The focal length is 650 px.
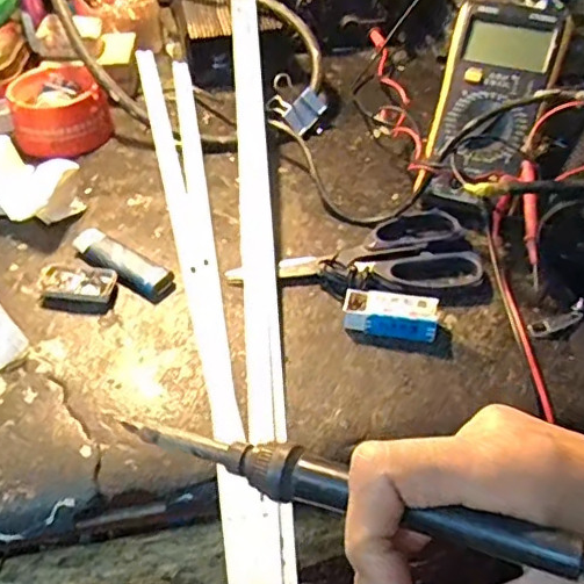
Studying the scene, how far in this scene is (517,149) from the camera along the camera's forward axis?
19.22 inches

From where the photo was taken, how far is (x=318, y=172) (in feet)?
1.842

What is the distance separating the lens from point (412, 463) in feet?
0.681

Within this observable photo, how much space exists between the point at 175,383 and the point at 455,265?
0.709 ft

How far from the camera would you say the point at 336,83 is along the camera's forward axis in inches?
27.09

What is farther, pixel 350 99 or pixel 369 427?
pixel 350 99

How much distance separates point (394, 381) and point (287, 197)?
0.664 ft

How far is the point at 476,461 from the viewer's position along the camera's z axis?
0.208 meters

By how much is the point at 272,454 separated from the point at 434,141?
34.6 cm

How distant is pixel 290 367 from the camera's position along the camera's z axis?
41.3 cm

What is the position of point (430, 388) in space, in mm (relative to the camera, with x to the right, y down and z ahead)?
(85, 59, 399)

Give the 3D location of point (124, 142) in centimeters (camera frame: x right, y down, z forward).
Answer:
(-15.6, -14.0, 60.4)

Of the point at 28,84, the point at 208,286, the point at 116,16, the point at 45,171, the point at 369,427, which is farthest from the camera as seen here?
the point at 116,16

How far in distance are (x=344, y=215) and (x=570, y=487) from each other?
13.26 inches

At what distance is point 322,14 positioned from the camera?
69.2 cm

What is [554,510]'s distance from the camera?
206 millimetres

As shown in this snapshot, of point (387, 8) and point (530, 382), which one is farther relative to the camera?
point (387, 8)

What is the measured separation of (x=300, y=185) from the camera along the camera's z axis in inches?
21.68

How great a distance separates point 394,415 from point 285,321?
100 mm

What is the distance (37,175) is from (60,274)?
0.101 m

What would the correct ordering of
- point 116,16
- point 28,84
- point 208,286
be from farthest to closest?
point 116,16
point 28,84
point 208,286

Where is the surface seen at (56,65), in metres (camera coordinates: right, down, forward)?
(-0.222, -0.214, 0.609)

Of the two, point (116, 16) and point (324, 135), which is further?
point (116, 16)
